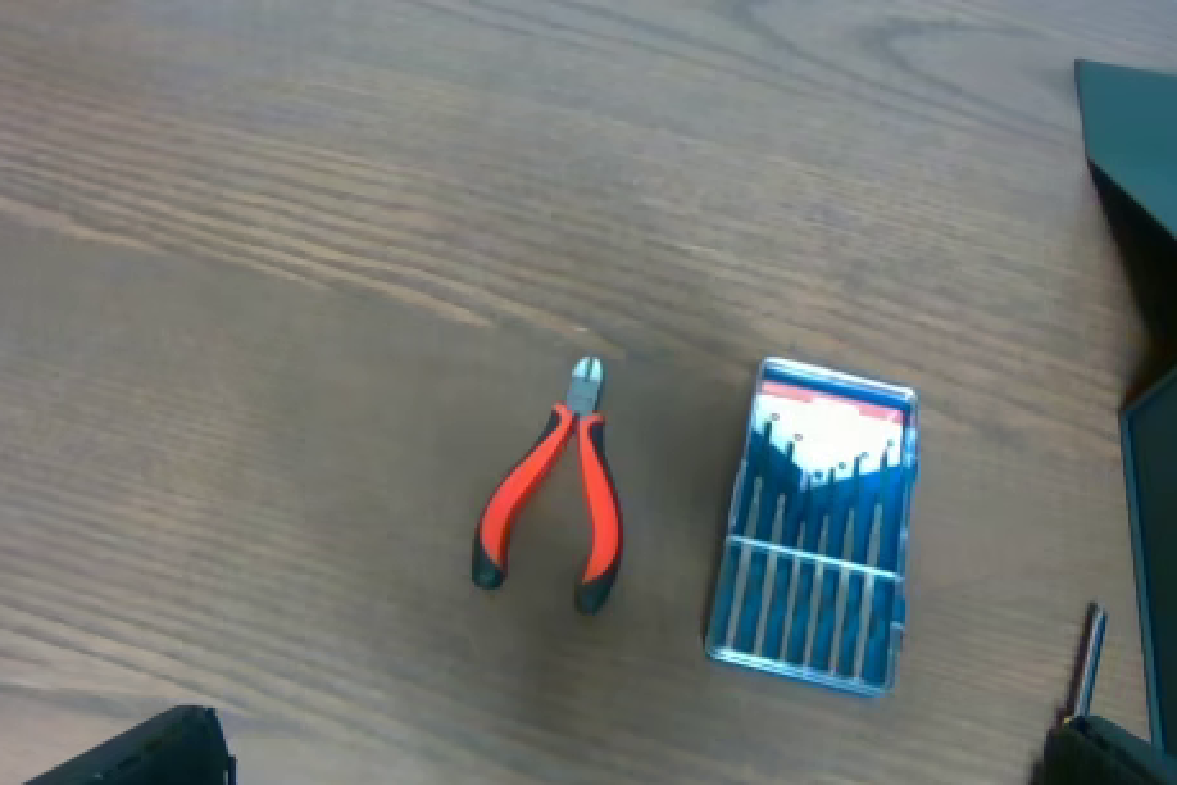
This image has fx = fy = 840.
Quick check: width of the blue-and-white ribbed plastic bit case? Round it. -> Approximately 7 cm
Tell me how far into the scene the pliers sits, measured from the camera. Round it. -> Approximately 33 cm
